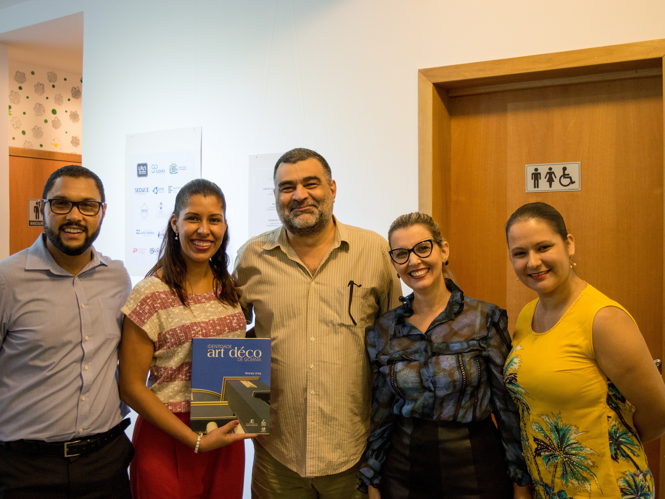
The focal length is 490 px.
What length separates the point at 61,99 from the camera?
14.8ft

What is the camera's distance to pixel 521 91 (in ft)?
7.51

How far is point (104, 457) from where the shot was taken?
1.59 m

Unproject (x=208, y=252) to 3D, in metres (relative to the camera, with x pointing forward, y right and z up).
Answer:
(1.64, -0.42, -0.01)

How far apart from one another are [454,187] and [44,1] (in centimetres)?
311

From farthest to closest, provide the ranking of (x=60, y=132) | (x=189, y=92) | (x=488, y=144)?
(x=60, y=132) → (x=189, y=92) → (x=488, y=144)

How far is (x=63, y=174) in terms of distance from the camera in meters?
1.58

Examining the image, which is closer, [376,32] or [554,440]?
[554,440]

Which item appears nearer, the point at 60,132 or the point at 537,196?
the point at 537,196

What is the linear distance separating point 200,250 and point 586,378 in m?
1.20

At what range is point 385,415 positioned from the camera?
5.12ft

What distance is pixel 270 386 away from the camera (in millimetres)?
1590

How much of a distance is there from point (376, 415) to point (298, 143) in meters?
1.52

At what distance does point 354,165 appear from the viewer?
7.98 ft

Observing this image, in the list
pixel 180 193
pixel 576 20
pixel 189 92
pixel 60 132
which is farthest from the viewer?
pixel 60 132

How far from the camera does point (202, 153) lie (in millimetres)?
2854

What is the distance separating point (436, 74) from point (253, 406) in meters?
1.65

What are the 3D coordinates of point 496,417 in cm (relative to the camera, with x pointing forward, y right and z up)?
(151, 50, -51)

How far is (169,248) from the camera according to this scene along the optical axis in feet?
5.51

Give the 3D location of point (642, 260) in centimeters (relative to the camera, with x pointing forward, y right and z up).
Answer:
(211, 132, -5)

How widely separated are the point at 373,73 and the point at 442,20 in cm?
38

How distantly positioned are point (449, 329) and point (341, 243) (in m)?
0.52

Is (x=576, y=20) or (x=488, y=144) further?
(x=488, y=144)
